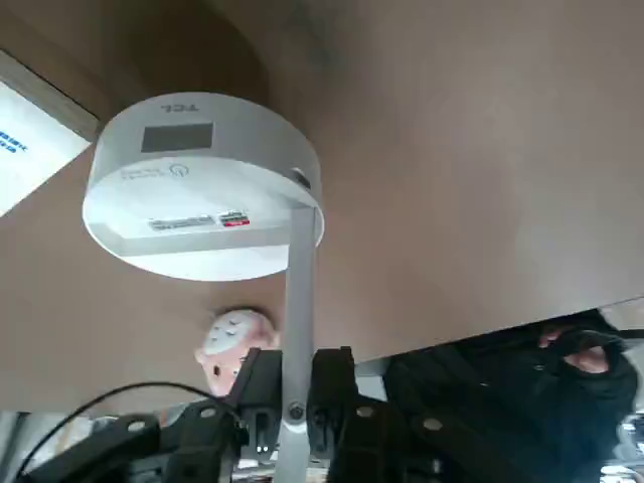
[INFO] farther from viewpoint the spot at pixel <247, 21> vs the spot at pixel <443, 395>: the spot at pixel <443, 395>
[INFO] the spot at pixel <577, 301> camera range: 466 mm
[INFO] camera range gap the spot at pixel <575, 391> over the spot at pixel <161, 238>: 581 mm
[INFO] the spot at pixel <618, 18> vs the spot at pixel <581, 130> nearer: the spot at pixel <618, 18>
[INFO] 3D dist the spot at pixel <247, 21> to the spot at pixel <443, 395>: 855 mm
